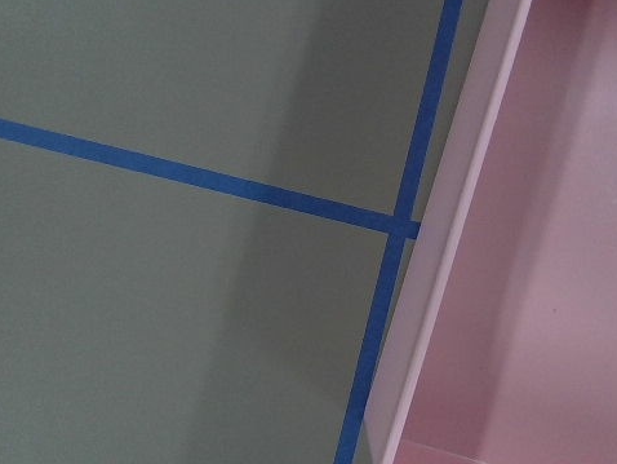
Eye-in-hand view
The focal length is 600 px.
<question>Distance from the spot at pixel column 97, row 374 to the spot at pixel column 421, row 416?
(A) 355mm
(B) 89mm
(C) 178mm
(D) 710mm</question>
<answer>C</answer>
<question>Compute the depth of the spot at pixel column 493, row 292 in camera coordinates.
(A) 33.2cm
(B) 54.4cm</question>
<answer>A</answer>
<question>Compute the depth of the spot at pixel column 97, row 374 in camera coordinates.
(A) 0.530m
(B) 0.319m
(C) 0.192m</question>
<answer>B</answer>
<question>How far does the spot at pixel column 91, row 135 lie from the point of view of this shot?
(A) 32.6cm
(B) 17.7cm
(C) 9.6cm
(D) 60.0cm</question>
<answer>A</answer>
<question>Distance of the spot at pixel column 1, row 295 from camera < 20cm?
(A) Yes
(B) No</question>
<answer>B</answer>
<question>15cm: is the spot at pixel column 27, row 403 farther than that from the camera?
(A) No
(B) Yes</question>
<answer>B</answer>
